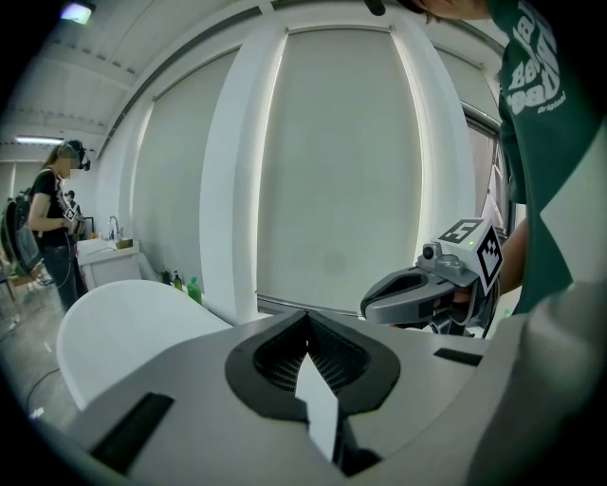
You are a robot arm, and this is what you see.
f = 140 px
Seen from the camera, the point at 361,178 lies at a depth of 54.7 cm.
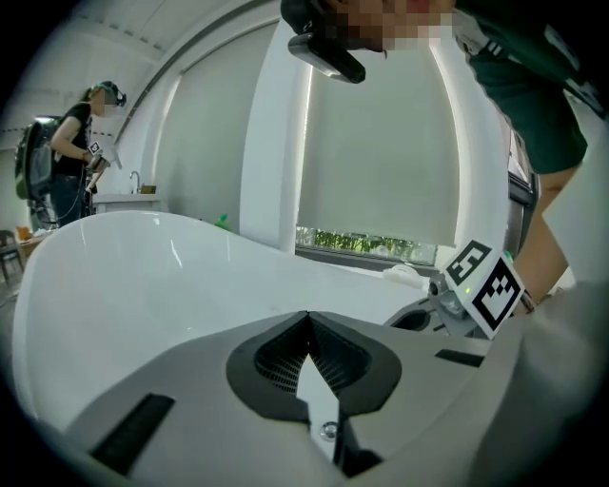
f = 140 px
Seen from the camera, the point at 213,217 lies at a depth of 83.9 cm.
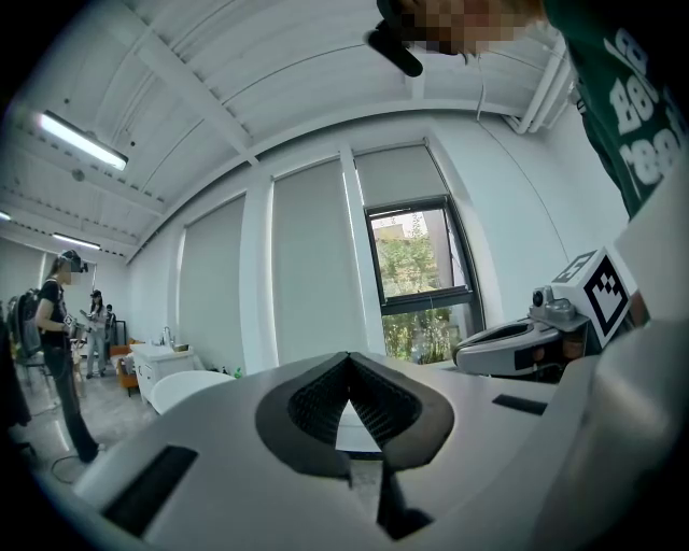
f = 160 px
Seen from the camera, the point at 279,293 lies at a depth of 124.4 cm.
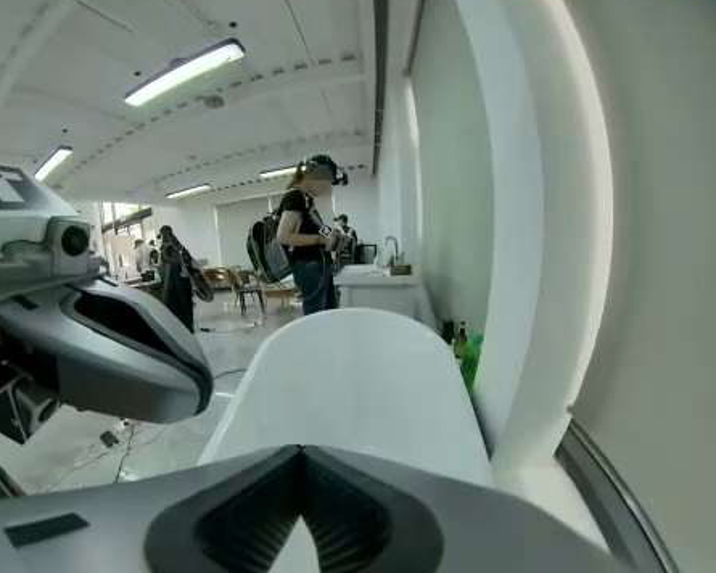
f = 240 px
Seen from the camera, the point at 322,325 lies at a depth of 94.3 cm.
